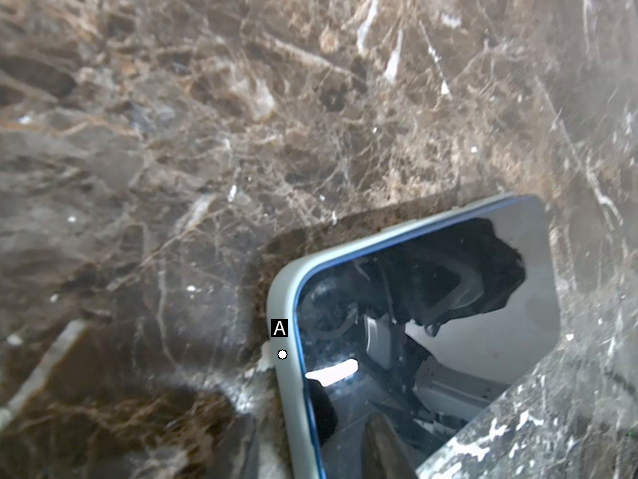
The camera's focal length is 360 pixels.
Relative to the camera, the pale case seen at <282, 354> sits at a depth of 0.096 m.
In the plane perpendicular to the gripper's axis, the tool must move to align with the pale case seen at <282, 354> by 0.006 m left and 0.017 m up.
